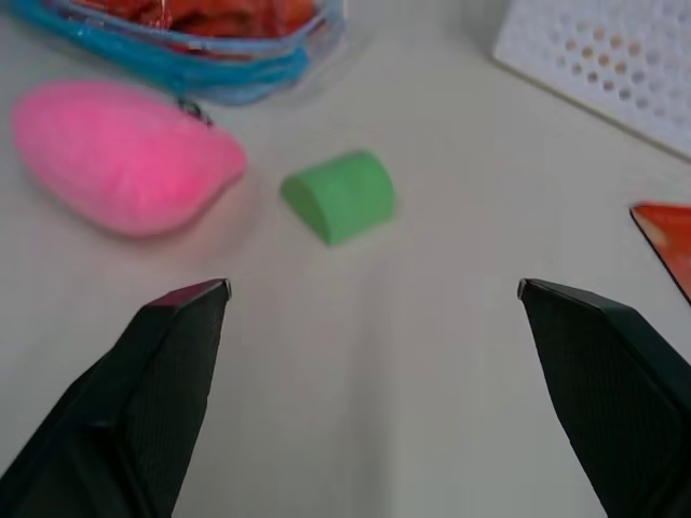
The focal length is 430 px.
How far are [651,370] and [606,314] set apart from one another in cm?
1.3

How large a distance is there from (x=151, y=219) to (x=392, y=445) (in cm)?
13.9

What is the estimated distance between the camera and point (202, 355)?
0.276 ft

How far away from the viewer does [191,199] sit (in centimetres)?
19.4

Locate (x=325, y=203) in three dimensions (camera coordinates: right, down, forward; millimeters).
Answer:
(-8, -29, 226)

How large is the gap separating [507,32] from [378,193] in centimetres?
26.5

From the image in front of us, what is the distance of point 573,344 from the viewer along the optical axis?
80 mm

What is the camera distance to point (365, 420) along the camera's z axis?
0.168m

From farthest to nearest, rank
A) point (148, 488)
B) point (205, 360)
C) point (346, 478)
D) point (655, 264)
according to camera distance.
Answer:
point (655, 264) → point (346, 478) → point (205, 360) → point (148, 488)

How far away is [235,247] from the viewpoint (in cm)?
21.7

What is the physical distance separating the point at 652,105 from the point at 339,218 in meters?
0.316

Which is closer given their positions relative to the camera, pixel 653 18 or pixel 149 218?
pixel 149 218

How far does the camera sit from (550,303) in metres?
0.089

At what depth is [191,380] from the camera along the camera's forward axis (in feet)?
0.255

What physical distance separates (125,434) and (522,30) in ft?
1.462

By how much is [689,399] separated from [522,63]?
16.41 inches

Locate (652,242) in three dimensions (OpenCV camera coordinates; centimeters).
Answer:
(21.5, -1.1, 28.9)

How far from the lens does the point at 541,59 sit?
38.8 centimetres

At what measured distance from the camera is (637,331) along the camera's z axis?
0.225ft

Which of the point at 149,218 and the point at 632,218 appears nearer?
the point at 149,218

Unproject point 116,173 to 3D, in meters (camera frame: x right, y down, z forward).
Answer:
(-0.094, -0.036, 0.178)

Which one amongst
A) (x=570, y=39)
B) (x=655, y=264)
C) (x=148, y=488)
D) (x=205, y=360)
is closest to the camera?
(x=148, y=488)

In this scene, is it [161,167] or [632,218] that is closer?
[161,167]
